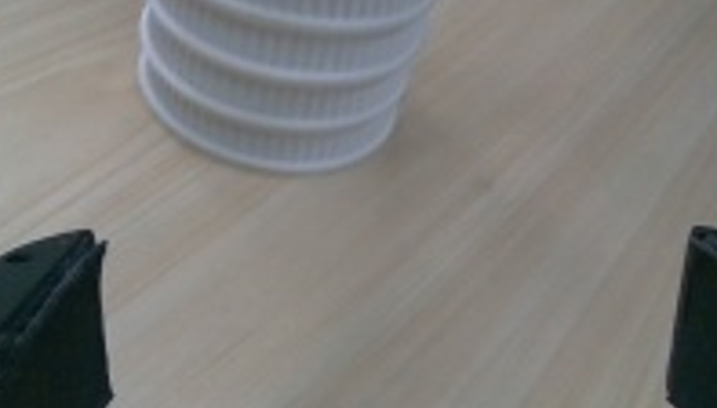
> Estimate how far from the lens the spot at pixel <398, 304> is. (Unit: centimetres)
roughly 19.6 centimeters
> Find the distance between the spot at pixel <336, 209> and the camera. (Unit: centimetres)
roughly 21.5 centimeters
> Say the depth of the spot at pixel <555, 162>. (Unit: centimetres)
roughly 25.3 centimeters
> I need to know which is nearer the camera, the spot at pixel <180, 227> or the spot at pixel <616, 52>.
the spot at pixel <180, 227>
> Which one is closer to the lens, the spot at pixel <464, 63> or the spot at pixel <496, 213>, in this image?
the spot at pixel <496, 213>
> The spot at pixel <464, 63> is how far from the spot at pixel <555, 162> (centimetres)?
roughly 5.1 centimeters
